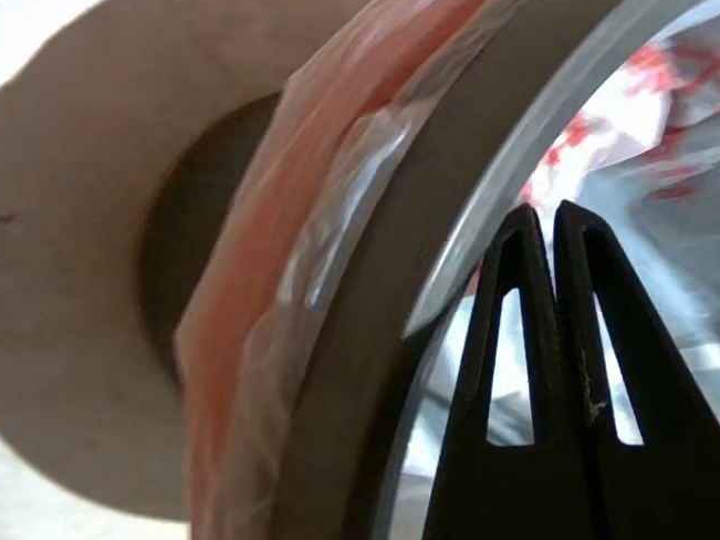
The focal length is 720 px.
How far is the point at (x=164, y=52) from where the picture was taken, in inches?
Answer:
14.7 in
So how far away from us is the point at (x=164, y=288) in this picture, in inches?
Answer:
15.3 in
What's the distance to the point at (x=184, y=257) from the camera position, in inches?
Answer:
15.4 in
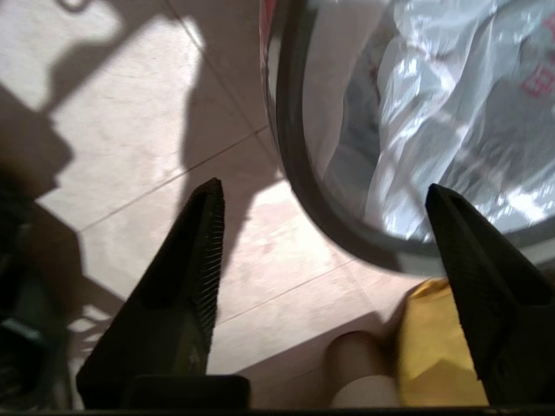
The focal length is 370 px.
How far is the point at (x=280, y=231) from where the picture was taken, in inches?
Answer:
22.7 in
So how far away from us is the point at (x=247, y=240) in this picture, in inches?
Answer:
22.8 in
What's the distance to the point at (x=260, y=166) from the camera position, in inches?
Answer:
19.7 in
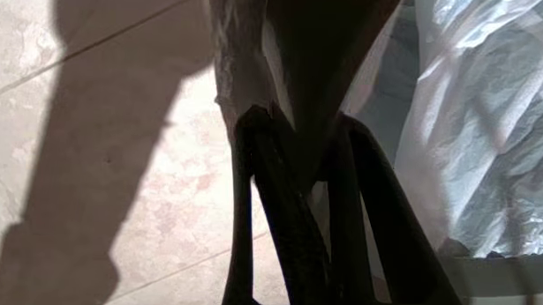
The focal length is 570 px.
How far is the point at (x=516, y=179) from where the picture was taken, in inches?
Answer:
8.0 in
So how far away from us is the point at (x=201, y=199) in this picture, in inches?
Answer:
22.6 in
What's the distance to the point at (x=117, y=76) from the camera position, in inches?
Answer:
17.7 in
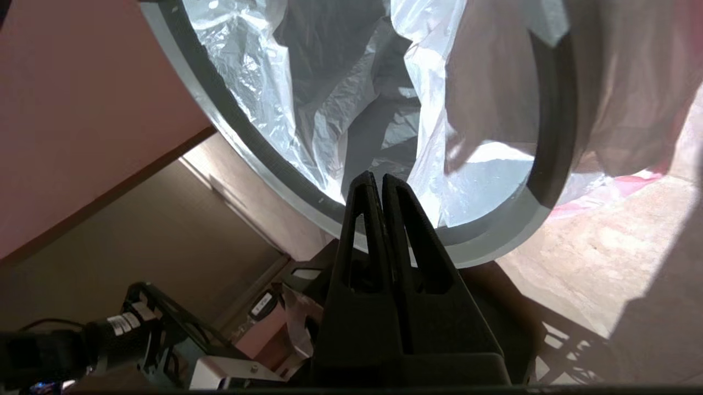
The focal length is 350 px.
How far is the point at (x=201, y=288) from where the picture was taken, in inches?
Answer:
52.3 in
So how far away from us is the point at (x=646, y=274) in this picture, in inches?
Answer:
17.7 in
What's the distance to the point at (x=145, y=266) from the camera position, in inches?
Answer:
51.1 in
